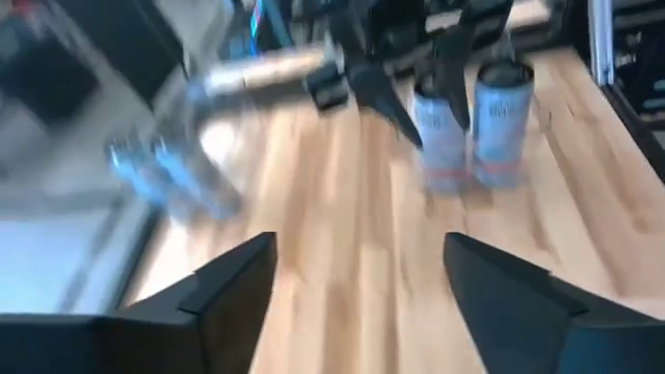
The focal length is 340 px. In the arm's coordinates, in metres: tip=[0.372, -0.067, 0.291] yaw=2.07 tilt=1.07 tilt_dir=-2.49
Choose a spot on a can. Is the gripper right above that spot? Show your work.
Can: pixel (504, 83)
Going straight down, the gripper lands: below the image
Offset right in the image ≈ 0.128 m
Offset up in the image ≈ 0.238 m
Image right, in the arm's axes = (cos(yaw), sin(yaw)) = (cos(2.07), sin(2.07)) = (-0.479, 0.878)
Image up, in the arm's axes = (-sin(yaw), cos(yaw)) = (-0.878, -0.479)
Move = offset right × image right + offset up × image up = 0.128 × (-0.479, 0.878) + 0.238 × (-0.878, -0.479) = (-0.270, -0.002) m
New position = tip + move = (0.372, -0.067) + (-0.270, -0.002) = (0.102, -0.069) m
Length of the move = √((-0.270)² + (-0.002)²) = 0.270 m
Lined up (within 0.02 m)? 0.270 ≥ 0.02, so no
